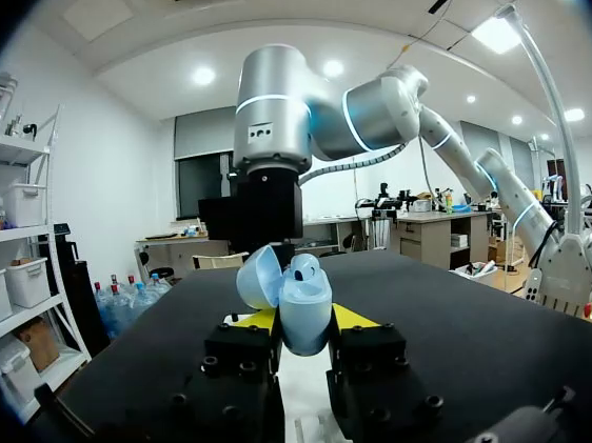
Please report the distance between the lens and the case at <295, 294>. (in feet) Number only.

0.4

For the spot at pixel <160, 194> and the spot at pixel <137, 158>, how much farther from the camera is the first? (in feet) Number only.

1.8

Is it the spot at pixel <180, 195> or the spot at pixel <430, 370> that's farther from the camera?

spot at pixel <180, 195>

Tell me how far into the scene the spot at pixel <222, 121> sits, measured from the camera. (in feet) Number only.

9.5

Compare the depth of the spot at pixel <196, 190> and the spot at pixel <214, 81>. Which is farther?

spot at pixel <196, 190>

how far is the spot at pixel <180, 195> from the case at <295, 294> in real life
(in feet) Number only.

11.1

How far is the spot at pixel <222, 121> away from the spot at pixel <196, 190>? (in feet) Number only.

3.6

